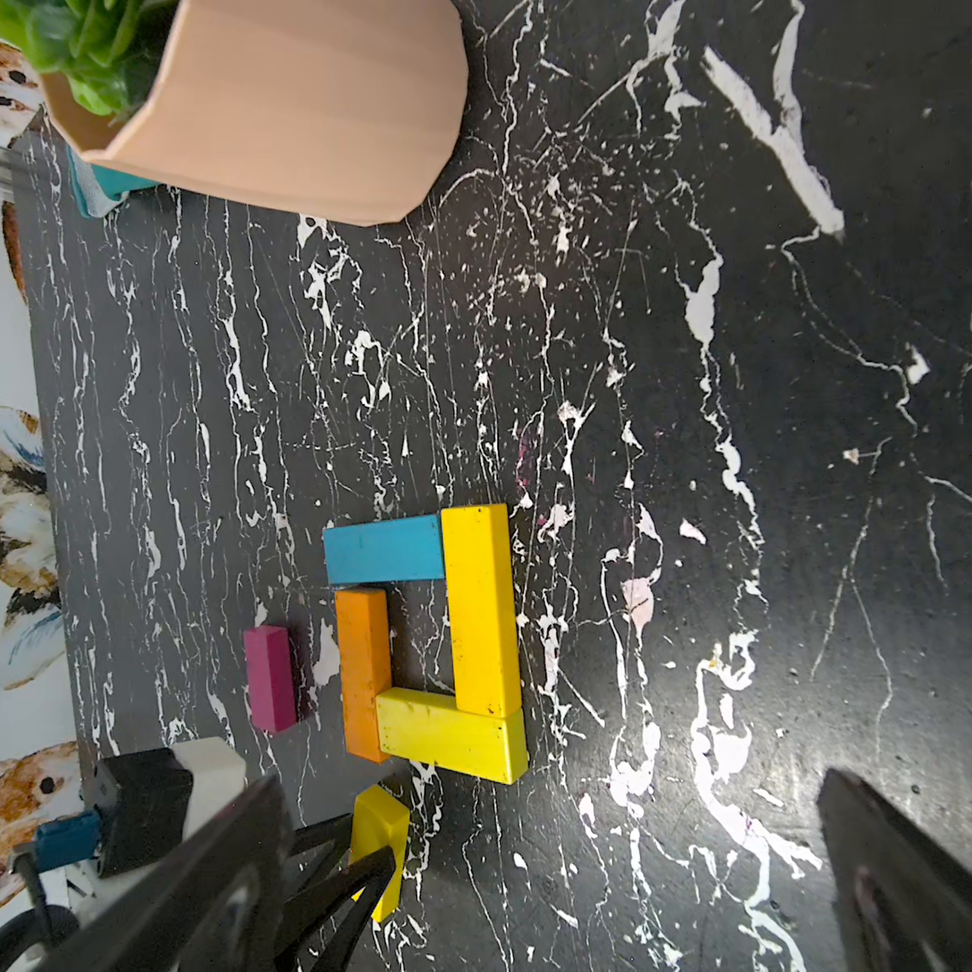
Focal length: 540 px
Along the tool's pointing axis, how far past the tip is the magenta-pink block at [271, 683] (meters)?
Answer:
about 0.196 meters
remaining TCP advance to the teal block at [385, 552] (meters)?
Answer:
about 0.176 meters
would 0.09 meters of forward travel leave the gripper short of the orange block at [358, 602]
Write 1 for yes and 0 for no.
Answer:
1
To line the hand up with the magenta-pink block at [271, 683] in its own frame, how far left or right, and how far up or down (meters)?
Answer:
0.186 meters to the left and 0.168 meters down
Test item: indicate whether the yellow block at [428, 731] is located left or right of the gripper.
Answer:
left
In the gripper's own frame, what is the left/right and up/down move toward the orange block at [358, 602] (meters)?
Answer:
0.112 meters to the left and 0.095 meters down
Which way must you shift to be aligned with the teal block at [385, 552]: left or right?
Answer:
left
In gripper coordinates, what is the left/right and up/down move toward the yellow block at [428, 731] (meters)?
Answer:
0.067 meters to the left and 0.133 meters down
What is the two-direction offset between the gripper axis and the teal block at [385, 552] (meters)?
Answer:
0.093 meters to the left and 0.064 meters down
